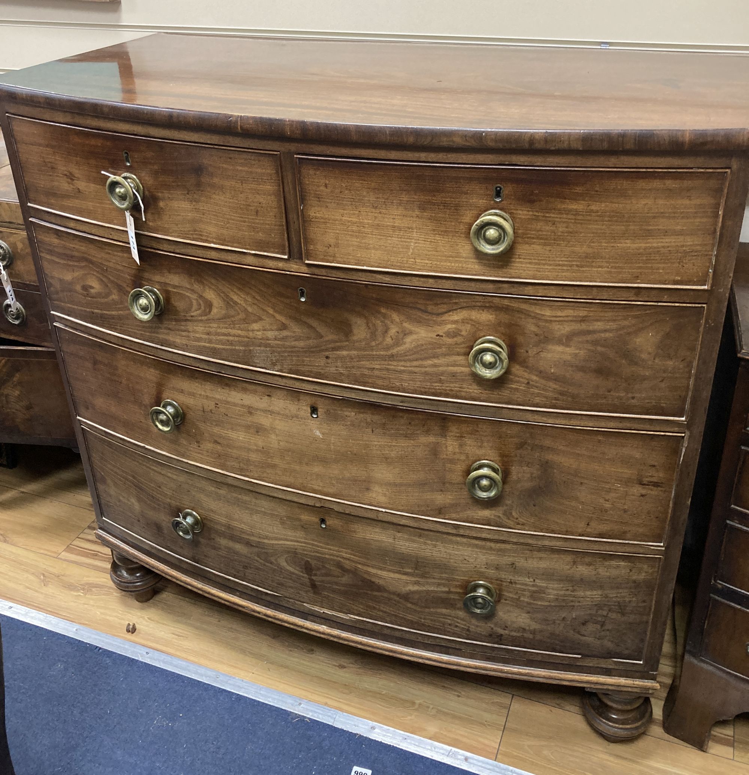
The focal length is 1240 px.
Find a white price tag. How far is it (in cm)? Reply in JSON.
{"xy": [132, 222], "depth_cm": 184.1}
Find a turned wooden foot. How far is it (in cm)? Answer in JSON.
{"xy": [617, 714], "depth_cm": 208.5}
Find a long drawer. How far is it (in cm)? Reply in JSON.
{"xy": [383, 331], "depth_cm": 178.8}
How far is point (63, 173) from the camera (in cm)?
188.9
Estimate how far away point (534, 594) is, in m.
1.954
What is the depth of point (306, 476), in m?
1.976
